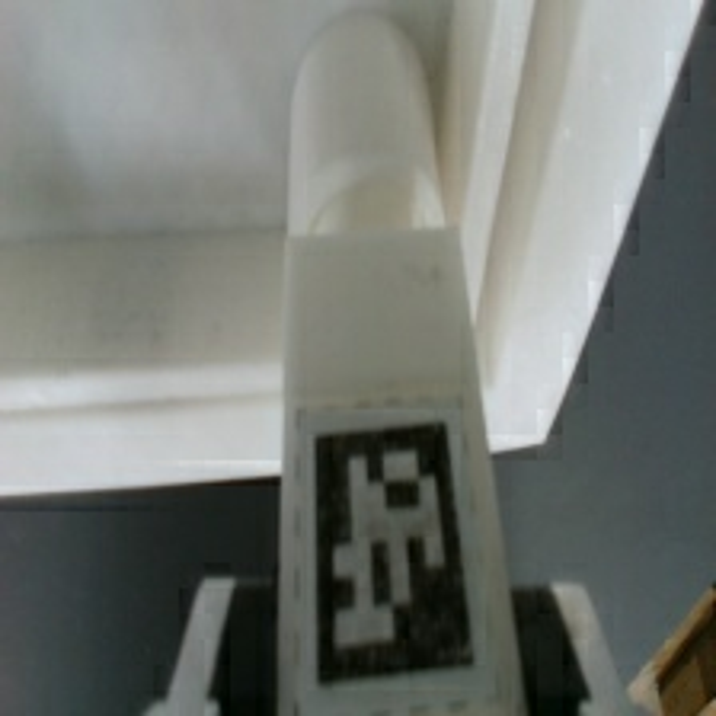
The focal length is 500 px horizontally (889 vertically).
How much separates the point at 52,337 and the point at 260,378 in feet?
0.163

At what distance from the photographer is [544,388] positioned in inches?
5.04

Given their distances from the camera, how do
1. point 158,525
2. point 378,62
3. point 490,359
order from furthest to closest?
point 158,525 → point 490,359 → point 378,62

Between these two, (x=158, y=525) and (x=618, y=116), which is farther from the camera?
(x=158, y=525)

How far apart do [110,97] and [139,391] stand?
38mm

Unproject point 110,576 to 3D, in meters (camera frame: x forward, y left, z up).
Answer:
(0.227, 0.113, -0.057)

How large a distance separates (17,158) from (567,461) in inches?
7.62

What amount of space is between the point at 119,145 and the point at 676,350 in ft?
0.582

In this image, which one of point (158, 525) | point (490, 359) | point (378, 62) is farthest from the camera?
point (158, 525)

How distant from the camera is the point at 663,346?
0.175 m

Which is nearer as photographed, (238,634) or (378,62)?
(238,634)

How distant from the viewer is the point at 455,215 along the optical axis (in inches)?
4.29

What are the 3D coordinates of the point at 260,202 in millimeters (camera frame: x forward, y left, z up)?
(130, 26, 22)

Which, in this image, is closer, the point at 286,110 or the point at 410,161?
the point at 410,161

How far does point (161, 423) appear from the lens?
0.126 meters

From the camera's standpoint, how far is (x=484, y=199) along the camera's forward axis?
102mm

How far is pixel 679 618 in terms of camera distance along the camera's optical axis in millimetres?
300

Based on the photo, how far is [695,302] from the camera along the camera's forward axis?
0.542ft

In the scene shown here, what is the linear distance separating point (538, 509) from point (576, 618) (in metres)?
0.152

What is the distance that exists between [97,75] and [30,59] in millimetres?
14

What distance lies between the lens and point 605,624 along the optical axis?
297 mm

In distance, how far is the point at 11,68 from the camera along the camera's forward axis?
10.9cm

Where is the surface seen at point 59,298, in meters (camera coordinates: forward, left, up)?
(0.125, 0.075, 0.007)
